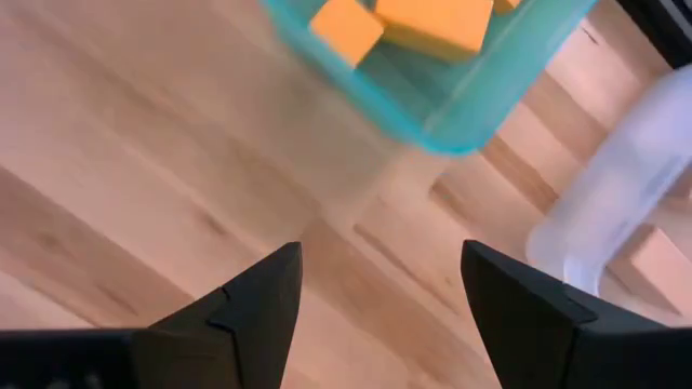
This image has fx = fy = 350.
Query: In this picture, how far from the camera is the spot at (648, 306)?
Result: It's roughly 10.5 in from the lens.
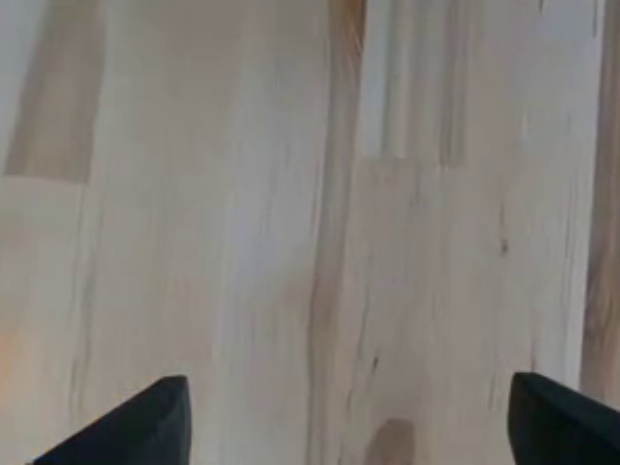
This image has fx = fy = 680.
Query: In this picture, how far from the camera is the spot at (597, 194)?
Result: It's roughly 9.9 in from the lens.
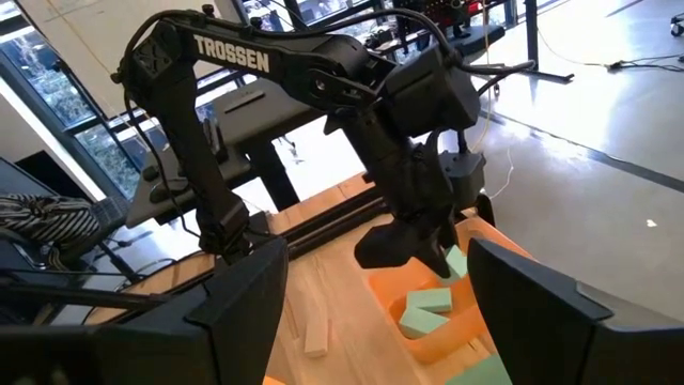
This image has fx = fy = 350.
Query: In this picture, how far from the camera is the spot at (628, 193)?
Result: It's roughly 65.7 in from the lens.
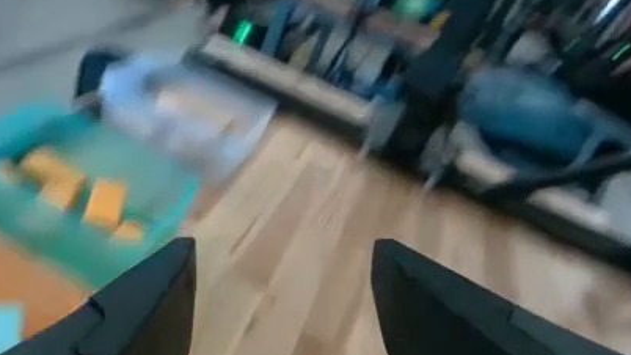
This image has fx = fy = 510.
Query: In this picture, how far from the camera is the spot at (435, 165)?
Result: It's roughly 30.9 in from the lens.
